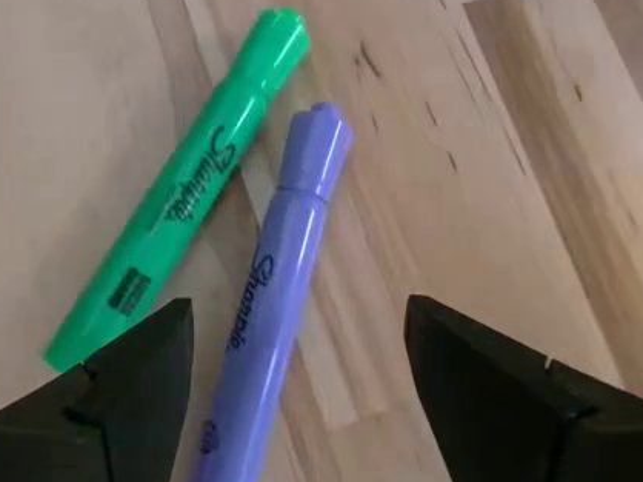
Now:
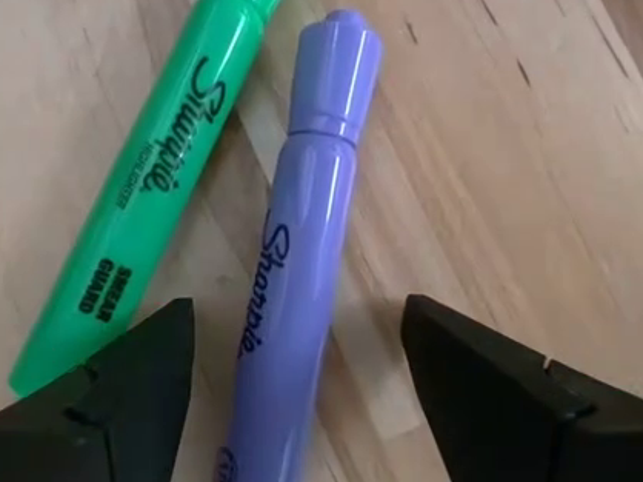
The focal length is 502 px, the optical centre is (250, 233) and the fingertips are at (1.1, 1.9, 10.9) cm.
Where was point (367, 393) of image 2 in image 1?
[318, 391]
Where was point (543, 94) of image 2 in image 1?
[466, 180]
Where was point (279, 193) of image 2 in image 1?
[267, 232]
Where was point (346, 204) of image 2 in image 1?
[316, 245]
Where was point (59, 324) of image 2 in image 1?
[90, 315]
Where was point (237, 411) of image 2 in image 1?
[224, 390]
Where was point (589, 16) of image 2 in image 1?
[502, 127]
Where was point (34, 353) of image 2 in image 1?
[67, 335]
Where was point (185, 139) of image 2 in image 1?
[201, 184]
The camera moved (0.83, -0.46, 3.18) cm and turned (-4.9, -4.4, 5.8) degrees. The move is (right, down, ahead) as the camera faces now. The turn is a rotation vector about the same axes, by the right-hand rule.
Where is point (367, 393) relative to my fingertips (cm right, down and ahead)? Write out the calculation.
Match in image 1: (318, 391)
Lens distortion: small
Without the rotation = (318, 391) rotated by (4.9, 4.4, -5.8) degrees = (369, 337)
Parallax in y = 337 - 393 = -56 px
Pixels from centre = 337 - 233 = 104 px
Depth = (focal length * move down - pixels from centre * move ahead) / parallax = (502 * (-0.46) - 104 * 3.18) / (-56) = (-230.92 - 330.72) / (-56) = -561.64 / (-56) = 10.0 cm
Right of the camera = (x - centre x) * depth / focal length = (367 - 250) * 10.0 / 502 = 2.3 cm
Down from the camera = (y - centre y) * depth / focal length = (393 - 233) * 10.0 / 502 = 3.2 cm
Offset = (right, down, depth) - fingertips = (2.3, 3.2, 10.0) - (1.1, 1.9, 10.9) = (1.2, 1.3, -0.9) cm
Would closing now pinch that exact spot? yes
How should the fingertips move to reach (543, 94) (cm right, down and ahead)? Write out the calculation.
Match in image 1: (466, 180)
Lens distortion: small
Without the rotation = (466, 180) rotated by (4.9, 4.4, -5.8) degrees = (508, 108)
Parallax in x = 508 - 543 = -35 px
Pixels from centre = 508 - 250 = 258 px
Depth = (focal length * move right - pixels from centre * move ahead) / parallax = (502 * 0.83 - 258 * 3.18) / (-35) = (416.66 - 820.44) / (-35) = -403.78 / (-35) = 11.5 cm
Right of the camera = (x - centre x) * depth / focal length = (543 - 250) * 11.5 / 502 = 6.7 cm
Down from the camera = (y - centre y) * depth / focal length = (94 - 233) * 11.5 / 502 = -3.2 cm
Offset = (right, down, depth) - fingertips = (6.7, -3.2, 11.5) - (1.1, 1.9, 10.9) = (5.6, -5.1, 0.6) cm
Would closing now pinch that exact spot? no
